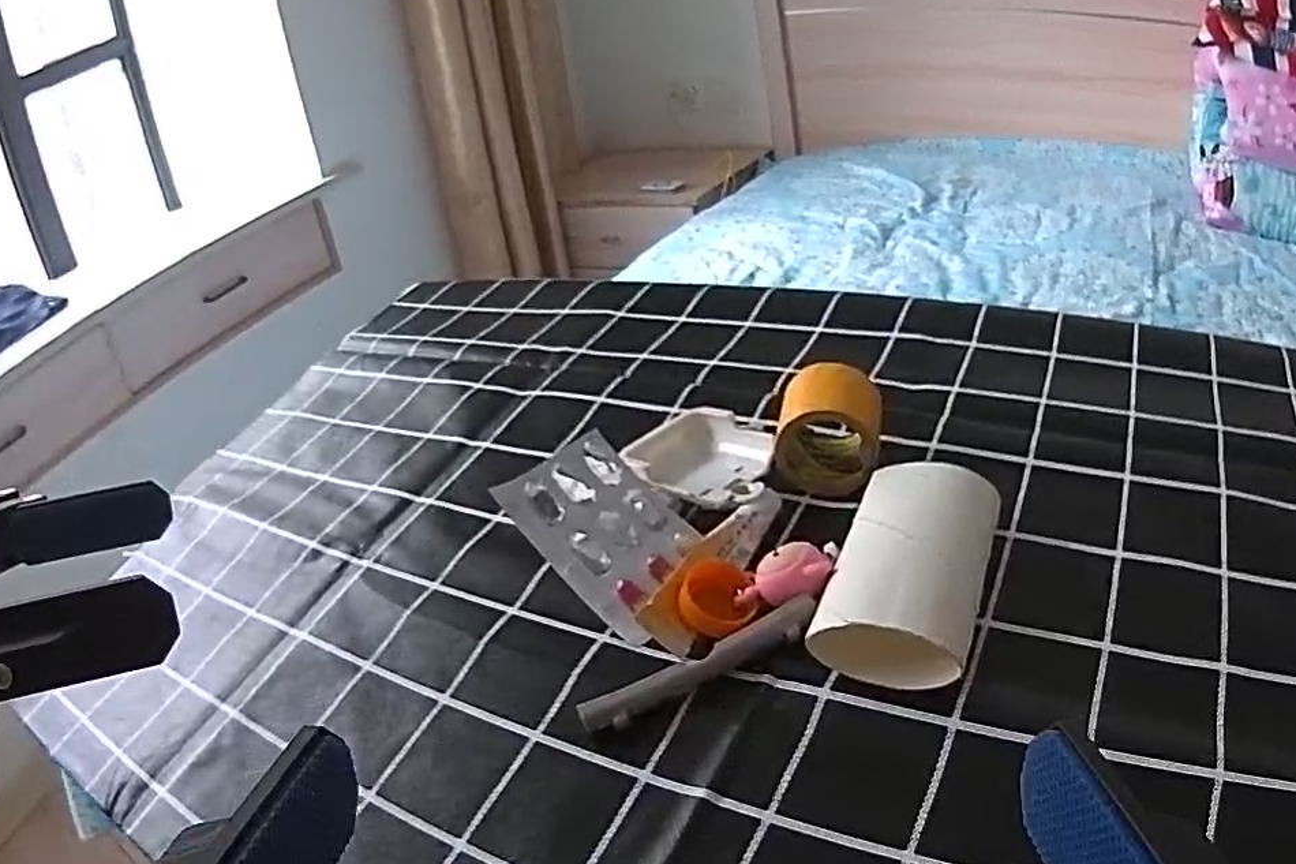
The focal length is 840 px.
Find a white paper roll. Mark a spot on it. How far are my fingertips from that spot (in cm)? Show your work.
Where the fingertips would meet: pixel (710, 743), depth ≈ 12.9 cm
White paper roll: pixel (898, 609), depth ≈ 28.4 cm
Forward = object depth − fingertip depth = 28.4 − 12.9 = 15.5 cm
Right of the fingertips ≈ 6.6 cm
Down from the fingertips ≈ -0.3 cm
Total distance = √(forward² + right² + down²) = √(15.5² + 6.6² + (-0.3)²) = 16.8 cm
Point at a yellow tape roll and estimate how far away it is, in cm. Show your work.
Pixel: (830, 406)
Edge pixels: (820, 495), (837, 364)
Size in pixels = √((837 − 820)² + (495 − 364)²) = 132 px
Actual size ≈ 6.1 cm
Distance from the camera = focal length × actual size ÷ size in pixels = 840 × 6.1 ÷ 132 = 38.8 cm
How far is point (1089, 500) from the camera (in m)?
0.352
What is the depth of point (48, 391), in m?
1.141
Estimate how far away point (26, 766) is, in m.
1.163
